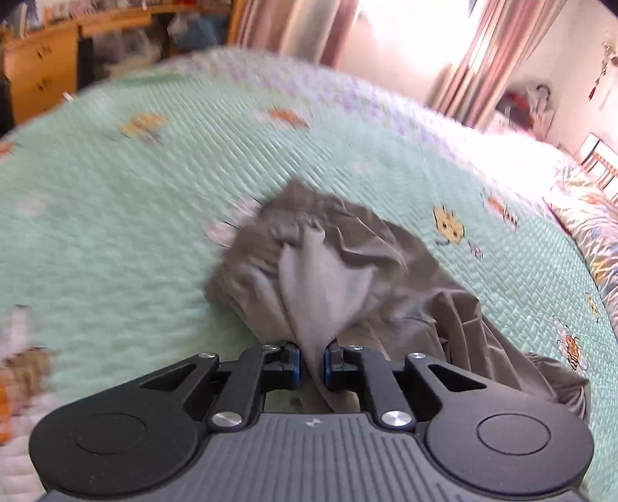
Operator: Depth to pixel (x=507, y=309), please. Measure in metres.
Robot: ~0.368 metres
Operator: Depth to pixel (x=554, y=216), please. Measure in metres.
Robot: ~0.863 metres
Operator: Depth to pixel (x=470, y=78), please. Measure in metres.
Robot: ~1.648 metres
